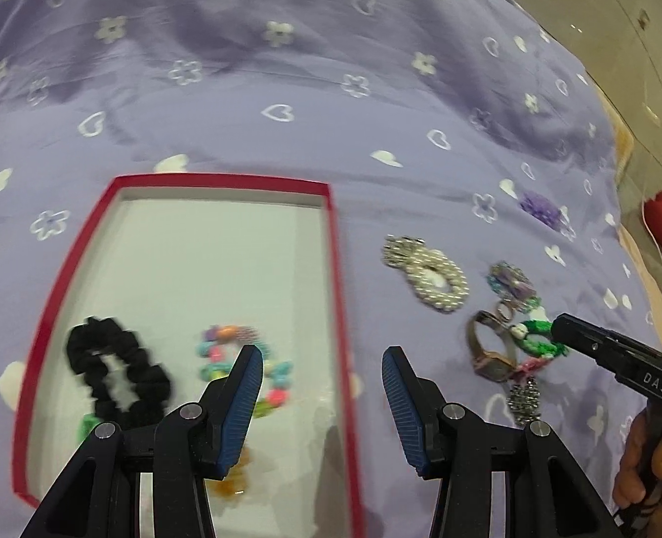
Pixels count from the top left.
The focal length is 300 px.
the camera and the spot at (367, 358) more than 10 inches apart?
=> nope
Under 8 inches from the camera, the spot at (504, 305)?
=> nope
Let me know the depth of the spot at (212, 429). In inches, please. A rough figure will do.
=> 3
What's the depth of the spot at (475, 156) in this frame (inches)? A rough figure will do.
=> 17
distance from camera to the spot at (178, 45) (inches)? A rough figure will do.
=> 11
Need to know the nearer one: the spot at (408, 203) or the spot at (282, 253).
=> spot at (282, 253)
